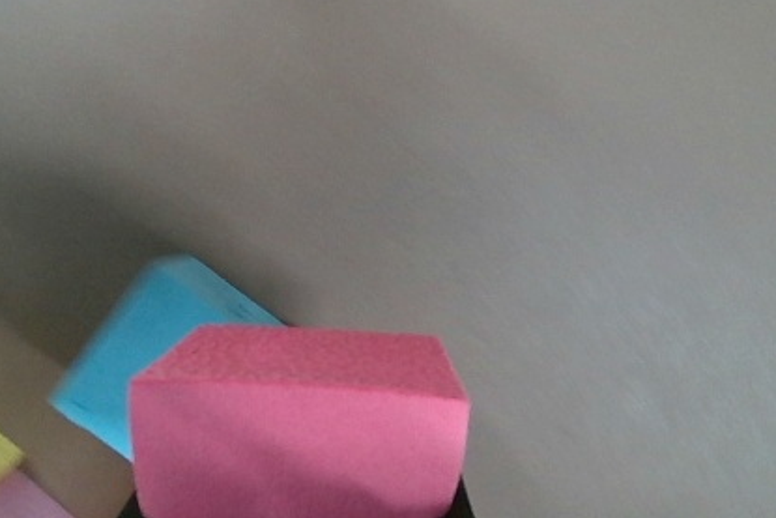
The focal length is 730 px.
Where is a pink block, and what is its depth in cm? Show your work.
Location: (300, 451)
Opposite edges: (139, 496), (451, 496)
Size in pixels = 451 − 139 = 312 px
True size ≈ 5.7 cm
Depth = focal length × true size / size in pixels = 730 × 5.7 / 312 = 13.3 cm
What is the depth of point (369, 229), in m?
0.305
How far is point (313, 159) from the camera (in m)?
0.305
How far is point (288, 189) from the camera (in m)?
0.305
